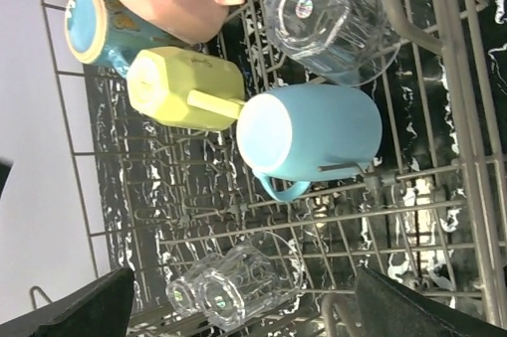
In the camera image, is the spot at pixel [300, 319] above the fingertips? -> No
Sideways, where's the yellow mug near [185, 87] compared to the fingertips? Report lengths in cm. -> Left: 5.8 cm
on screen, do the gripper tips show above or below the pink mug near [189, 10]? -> Below
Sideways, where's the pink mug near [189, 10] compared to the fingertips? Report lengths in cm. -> Left: 5.7 cm
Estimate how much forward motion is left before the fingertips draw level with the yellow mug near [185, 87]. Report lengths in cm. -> Approximately 26.5 cm
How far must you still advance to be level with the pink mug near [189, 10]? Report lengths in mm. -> Approximately 349 mm
